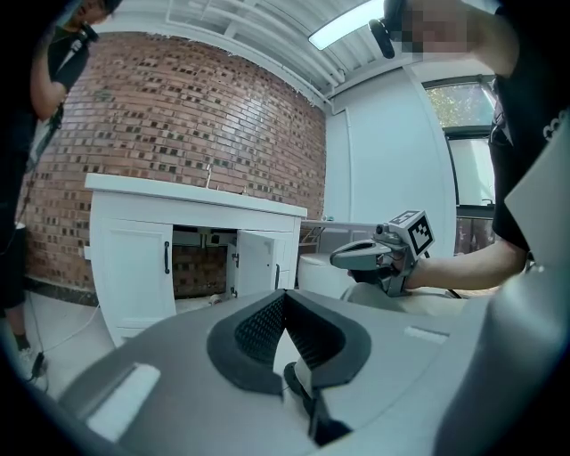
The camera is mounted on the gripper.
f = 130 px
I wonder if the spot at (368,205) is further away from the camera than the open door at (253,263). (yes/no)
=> yes
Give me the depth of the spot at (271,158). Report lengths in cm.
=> 119.1 cm
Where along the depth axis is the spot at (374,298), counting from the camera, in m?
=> 0.220 m
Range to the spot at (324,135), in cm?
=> 170.5 cm
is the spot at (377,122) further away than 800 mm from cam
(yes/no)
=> yes
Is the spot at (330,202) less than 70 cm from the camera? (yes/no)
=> no
